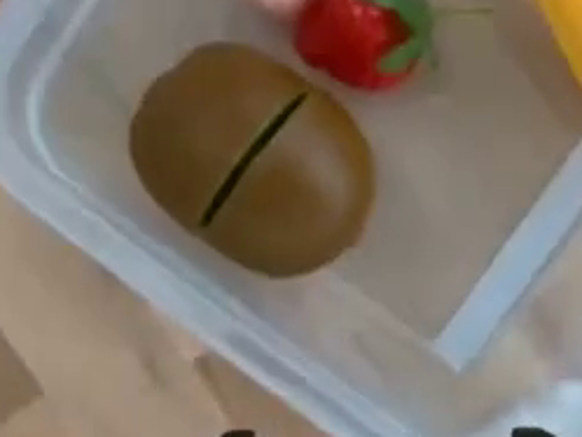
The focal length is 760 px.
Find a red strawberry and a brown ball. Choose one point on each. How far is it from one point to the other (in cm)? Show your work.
Red strawberry: pixel (365, 22), depth ≈ 19.4 cm
Brown ball: pixel (251, 155), depth ≈ 18.6 cm
Offset across the image ≈ 4.6 cm
Depth offset = 19.4 - 18.6 = 0.8 cm
Total distance = sqrt(offset across the image^2 + depth offset^2) = sqrt(4.6^2 + 0.8^2) = 4.7 cm
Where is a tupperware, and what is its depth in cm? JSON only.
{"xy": [548, 269], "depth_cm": 23.0}
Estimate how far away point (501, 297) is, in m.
0.232
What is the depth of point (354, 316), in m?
0.234
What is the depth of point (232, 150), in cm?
18.4
